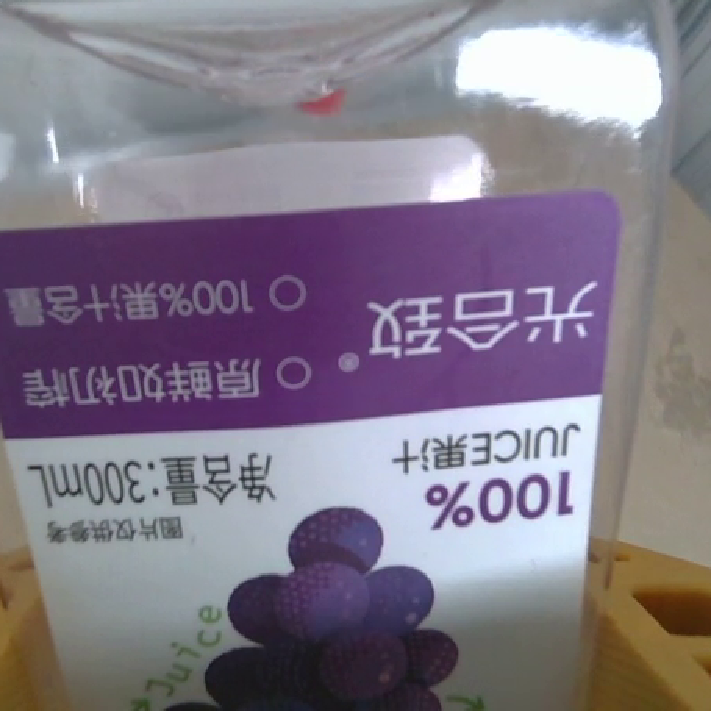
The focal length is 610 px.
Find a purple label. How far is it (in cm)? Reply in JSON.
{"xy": [355, 313], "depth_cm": 5.2}
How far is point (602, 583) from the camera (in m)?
0.060
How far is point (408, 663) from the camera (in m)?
0.060
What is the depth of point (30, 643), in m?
0.060
